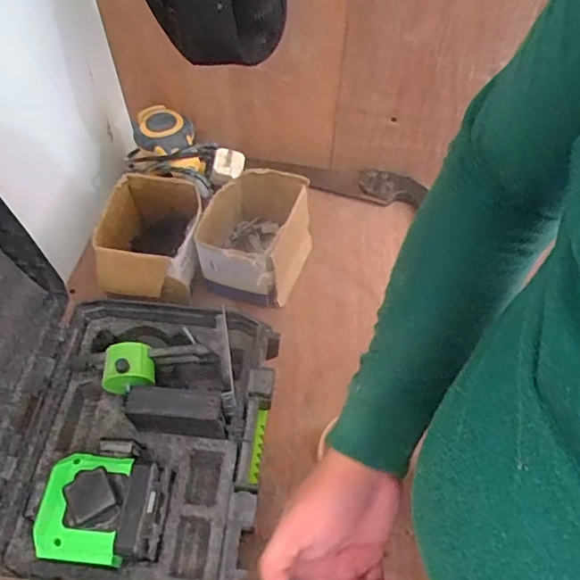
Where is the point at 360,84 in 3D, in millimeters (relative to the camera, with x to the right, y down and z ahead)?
(91, -264, 684)

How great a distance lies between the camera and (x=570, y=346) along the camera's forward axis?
244 mm

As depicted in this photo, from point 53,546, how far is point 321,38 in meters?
0.60

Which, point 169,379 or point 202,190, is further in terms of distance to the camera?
point 202,190

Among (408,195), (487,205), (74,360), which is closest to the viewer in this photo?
(487,205)

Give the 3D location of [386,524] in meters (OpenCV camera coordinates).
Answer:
(0.077, 0.185, 0.421)

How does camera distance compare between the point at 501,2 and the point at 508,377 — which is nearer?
the point at 508,377

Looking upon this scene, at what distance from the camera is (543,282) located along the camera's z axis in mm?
277

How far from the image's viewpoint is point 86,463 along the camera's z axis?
1.555 ft

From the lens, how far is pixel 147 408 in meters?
0.50

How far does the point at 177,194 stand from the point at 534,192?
0.44 metres

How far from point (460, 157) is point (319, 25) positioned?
32.3cm

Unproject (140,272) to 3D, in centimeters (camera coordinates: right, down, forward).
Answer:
(-17.1, -2.0, 60.8)

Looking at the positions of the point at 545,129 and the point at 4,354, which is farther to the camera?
the point at 4,354

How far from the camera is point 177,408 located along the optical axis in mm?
498

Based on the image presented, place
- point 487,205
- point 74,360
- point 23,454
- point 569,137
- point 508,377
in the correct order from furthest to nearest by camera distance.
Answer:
point 74,360
point 23,454
point 487,205
point 569,137
point 508,377

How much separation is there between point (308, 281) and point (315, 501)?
347 mm

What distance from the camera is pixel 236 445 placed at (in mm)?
522

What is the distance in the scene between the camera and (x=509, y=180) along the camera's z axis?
0.37 m

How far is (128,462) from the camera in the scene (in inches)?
18.77

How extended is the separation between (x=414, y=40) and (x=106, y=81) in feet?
1.40

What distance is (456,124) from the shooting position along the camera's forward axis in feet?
2.31

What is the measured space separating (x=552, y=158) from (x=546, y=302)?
0.444 ft
